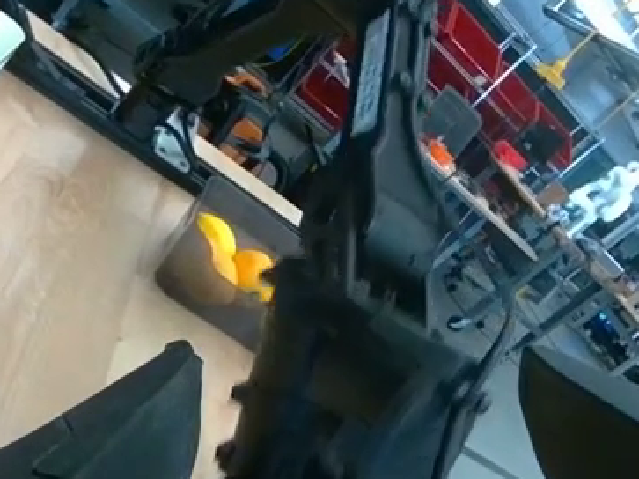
Q: is point [620, 32] closer than 220 centimeters to the camera
(yes/no)
A: No
Q: How much distance separates the camera from point [370, 164]? Round it.
A: 31 centimeters
Q: is the camera less than 30 centimeters away from point [189, 92]
(yes/no)
A: No
Q: What is the Euclidean distance between point [555, 4] and point [370, 164]? Round it.
A: 532 centimeters
Q: What depth would a depth sensor at the camera report for point [108, 455]? Round it.
A: 6 centimeters
Q: Which one is farther, camera-wise: point [557, 465] or point [578, 338]?
A: Point [578, 338]
Q: How far does the camera sit from point [555, 4]? Round it.
A: 488 centimeters
